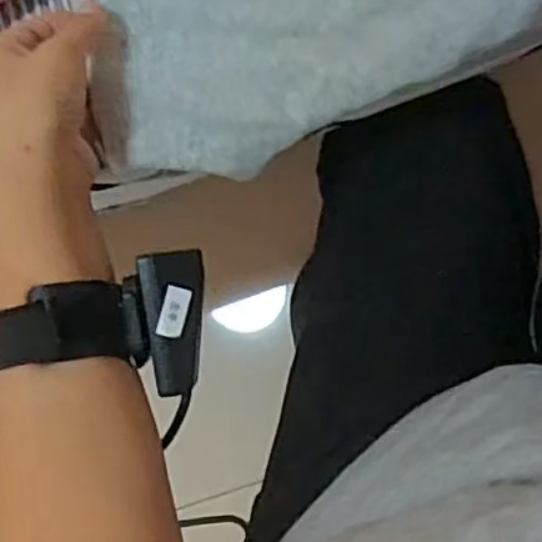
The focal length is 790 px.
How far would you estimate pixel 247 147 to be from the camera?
1.462 ft

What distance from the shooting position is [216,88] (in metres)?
0.445

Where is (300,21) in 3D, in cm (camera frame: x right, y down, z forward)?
(1.7, -13.7, 44.2)

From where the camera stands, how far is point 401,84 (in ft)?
1.421

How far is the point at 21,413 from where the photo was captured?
0.347 metres

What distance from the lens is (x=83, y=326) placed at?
1.194 feet

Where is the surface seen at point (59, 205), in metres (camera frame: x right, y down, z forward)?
(-0.097, -0.030, 0.377)

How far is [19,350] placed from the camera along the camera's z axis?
364 millimetres

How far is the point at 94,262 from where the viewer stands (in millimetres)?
388

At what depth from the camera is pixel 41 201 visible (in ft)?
1.212

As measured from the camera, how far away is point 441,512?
28.2 centimetres

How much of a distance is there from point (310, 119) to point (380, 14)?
0.068 meters

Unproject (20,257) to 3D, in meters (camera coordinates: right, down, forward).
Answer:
(-0.110, -0.005, 0.361)

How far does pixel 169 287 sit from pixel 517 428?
0.186 metres
